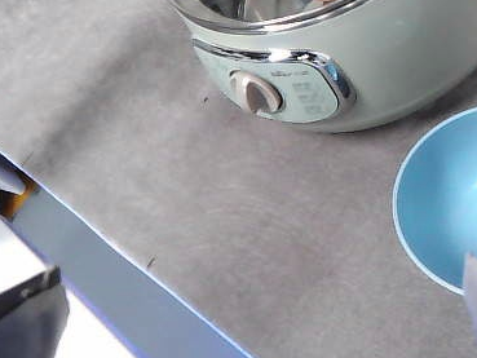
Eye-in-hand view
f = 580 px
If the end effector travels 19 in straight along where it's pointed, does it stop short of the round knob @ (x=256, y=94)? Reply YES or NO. NO.
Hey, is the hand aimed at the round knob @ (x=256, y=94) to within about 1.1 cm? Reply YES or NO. NO.
